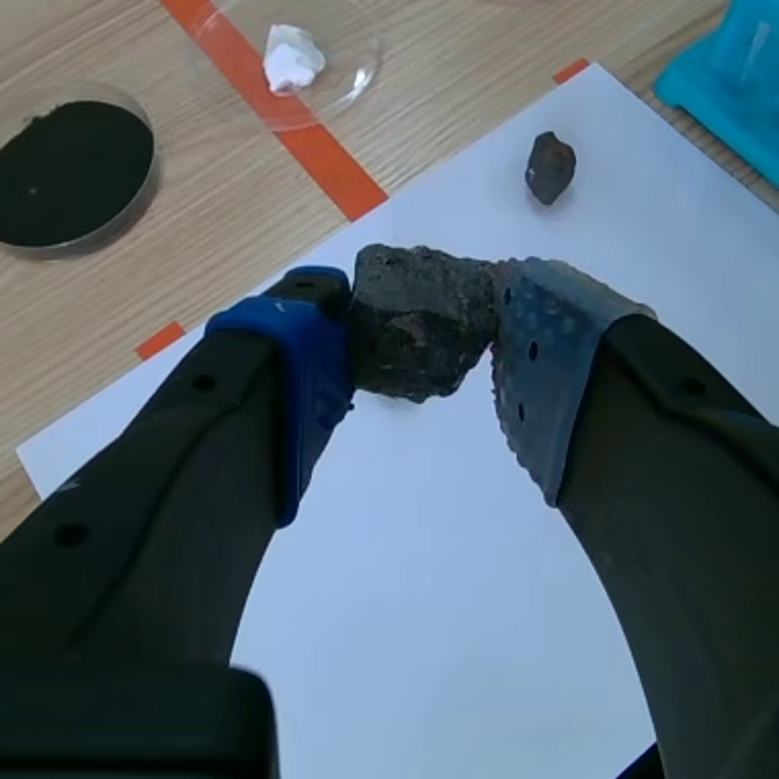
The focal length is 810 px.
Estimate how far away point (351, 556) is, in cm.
27.5
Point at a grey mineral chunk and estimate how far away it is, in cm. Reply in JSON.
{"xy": [423, 322], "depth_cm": 13.8}
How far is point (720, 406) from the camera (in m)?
0.097
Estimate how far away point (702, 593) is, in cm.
9.2
